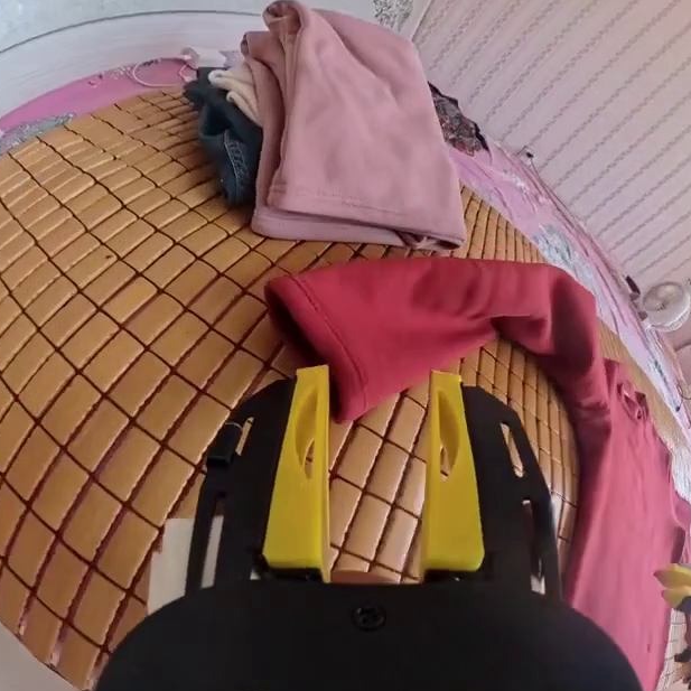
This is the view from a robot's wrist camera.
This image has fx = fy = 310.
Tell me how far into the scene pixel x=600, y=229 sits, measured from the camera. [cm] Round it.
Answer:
137 centimetres or so.
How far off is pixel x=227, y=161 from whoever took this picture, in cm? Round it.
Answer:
Maybe 25 centimetres.
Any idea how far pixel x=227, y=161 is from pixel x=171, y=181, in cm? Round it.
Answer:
7 centimetres
